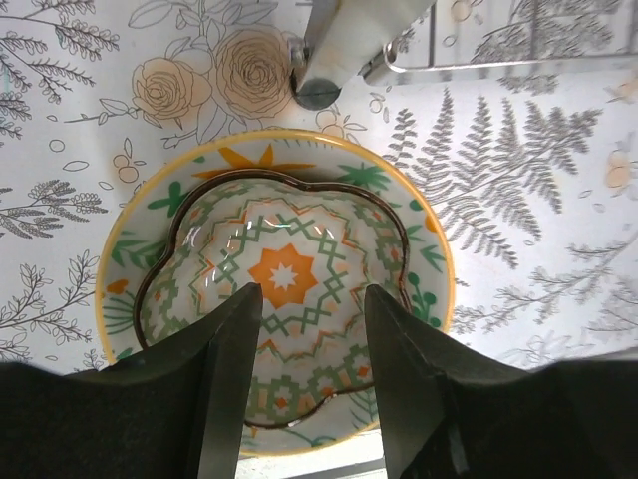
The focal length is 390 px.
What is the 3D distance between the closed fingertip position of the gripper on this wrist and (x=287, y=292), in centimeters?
2.4

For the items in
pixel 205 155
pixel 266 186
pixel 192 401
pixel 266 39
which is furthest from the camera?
pixel 266 39

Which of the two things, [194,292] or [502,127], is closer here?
[194,292]

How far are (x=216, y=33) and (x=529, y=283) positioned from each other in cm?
20.6

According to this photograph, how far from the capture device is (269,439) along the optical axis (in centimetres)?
15.2

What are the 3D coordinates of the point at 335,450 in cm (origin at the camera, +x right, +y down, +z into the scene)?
(0.9, 12.3, 23.2)

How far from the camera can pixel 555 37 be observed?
186 millimetres

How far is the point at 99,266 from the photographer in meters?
0.121

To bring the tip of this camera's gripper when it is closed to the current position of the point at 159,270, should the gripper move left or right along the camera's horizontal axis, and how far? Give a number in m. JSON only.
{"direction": "left", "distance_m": 0.053}

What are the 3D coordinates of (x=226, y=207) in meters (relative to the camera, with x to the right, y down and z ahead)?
(-0.035, -0.014, 0.144)

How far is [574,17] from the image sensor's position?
0.184 meters

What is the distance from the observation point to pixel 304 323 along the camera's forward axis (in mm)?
174

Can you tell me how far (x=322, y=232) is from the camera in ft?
0.520

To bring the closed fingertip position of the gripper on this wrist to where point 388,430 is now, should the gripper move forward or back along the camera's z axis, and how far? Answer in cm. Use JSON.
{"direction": "back", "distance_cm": 4.3}

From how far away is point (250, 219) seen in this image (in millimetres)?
154

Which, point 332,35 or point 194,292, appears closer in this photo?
point 332,35

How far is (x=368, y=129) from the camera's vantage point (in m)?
0.187

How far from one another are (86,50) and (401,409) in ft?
0.619

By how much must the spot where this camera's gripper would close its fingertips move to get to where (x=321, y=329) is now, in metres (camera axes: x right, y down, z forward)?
(0.004, 0.019, 0.026)

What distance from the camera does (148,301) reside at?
0.448 ft

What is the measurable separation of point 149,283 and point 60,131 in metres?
0.095

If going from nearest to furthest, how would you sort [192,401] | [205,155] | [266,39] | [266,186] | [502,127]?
1. [192,401]
2. [205,155]
3. [266,186]
4. [266,39]
5. [502,127]

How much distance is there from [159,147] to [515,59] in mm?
176

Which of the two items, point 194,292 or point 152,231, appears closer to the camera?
point 152,231

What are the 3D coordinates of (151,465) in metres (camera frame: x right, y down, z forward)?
(-0.027, 0.035, 0.060)

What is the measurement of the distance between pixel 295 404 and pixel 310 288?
0.048 m

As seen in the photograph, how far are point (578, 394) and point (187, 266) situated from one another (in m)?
0.137
